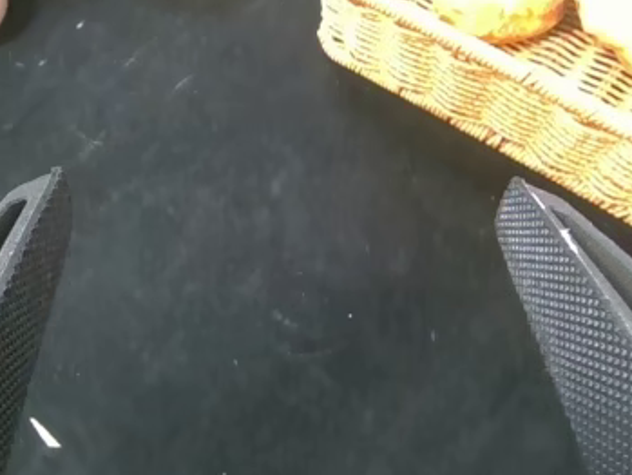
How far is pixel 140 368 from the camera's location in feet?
0.965

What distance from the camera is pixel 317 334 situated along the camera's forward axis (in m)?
0.300

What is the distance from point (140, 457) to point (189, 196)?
0.139 meters

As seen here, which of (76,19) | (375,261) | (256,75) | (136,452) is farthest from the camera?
(76,19)

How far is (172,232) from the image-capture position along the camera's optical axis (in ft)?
1.050

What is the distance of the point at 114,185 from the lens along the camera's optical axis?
1.095 ft

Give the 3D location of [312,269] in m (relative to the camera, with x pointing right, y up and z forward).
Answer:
(-0.003, -0.017, 0.312)

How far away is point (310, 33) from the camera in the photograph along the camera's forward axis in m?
0.364

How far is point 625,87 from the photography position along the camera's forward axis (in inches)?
13.04

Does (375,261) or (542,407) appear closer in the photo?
(542,407)

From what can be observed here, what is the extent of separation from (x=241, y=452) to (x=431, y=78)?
21.1 cm

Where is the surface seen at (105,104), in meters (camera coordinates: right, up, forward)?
(-0.132, 0.084, 0.356)

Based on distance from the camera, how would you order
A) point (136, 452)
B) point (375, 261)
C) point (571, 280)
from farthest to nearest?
point (375, 261) > point (136, 452) > point (571, 280)

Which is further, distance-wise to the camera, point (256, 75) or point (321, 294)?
point (256, 75)

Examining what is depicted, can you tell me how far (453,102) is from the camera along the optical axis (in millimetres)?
320

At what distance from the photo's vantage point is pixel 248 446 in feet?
0.921

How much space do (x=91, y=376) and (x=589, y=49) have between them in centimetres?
32.1

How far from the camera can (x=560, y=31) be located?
34.5 centimetres

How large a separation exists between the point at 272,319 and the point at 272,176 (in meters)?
0.081

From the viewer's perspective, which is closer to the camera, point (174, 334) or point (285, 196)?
point (174, 334)

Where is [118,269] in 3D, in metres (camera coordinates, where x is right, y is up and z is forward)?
(-0.109, -0.018, 0.314)

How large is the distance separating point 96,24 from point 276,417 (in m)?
0.282
